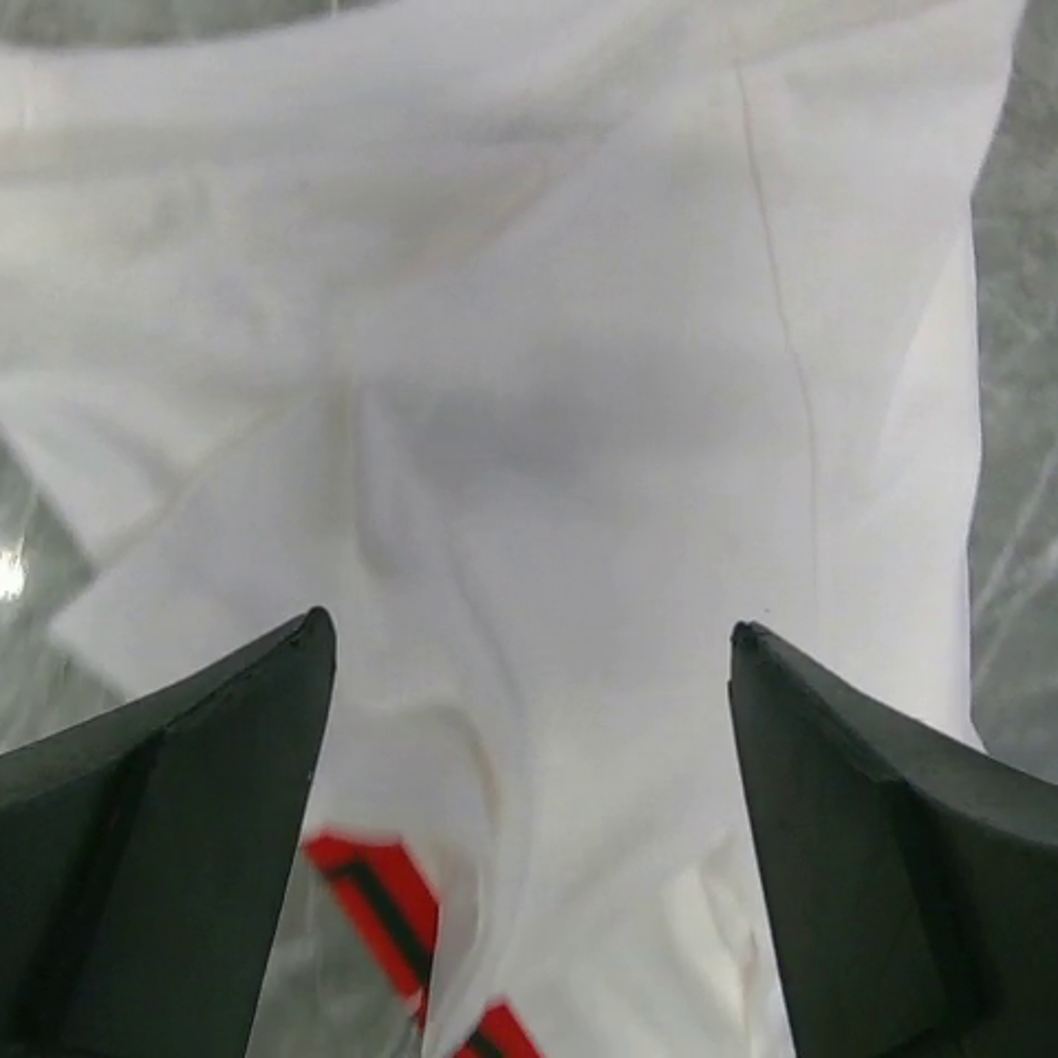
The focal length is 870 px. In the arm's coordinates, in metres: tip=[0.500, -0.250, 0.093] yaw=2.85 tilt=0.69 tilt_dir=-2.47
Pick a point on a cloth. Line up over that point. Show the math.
Cloth: pixel (525, 336)
Spot straight below the gripper: (409, 513)
Error right in the picture ~ 0.030 m
Error up in the picture ~ 0.042 m
Picture right, in the arm's axes = (cos(yaw), sin(yaw)) = (cos(2.85), sin(2.85)) = (-0.958, 0.287)
Picture up, in the arm's axes = (-sin(yaw), cos(yaw)) = (-0.287, -0.958)
Move = error right * picture right + error up * picture up = 0.030 * (-0.958, 0.287) + 0.042 * (-0.287, -0.958) = (-0.041, -0.032) m
Target = tip + move = (0.500, -0.250) + (-0.041, -0.032) = (0.459, -0.282) m
Distance to move = sqrt((-0.041)**2 + (-0.032)**2) = 0.052 m
Already lined up (within 0.02 m)? 0.052 >= 0.02, so no
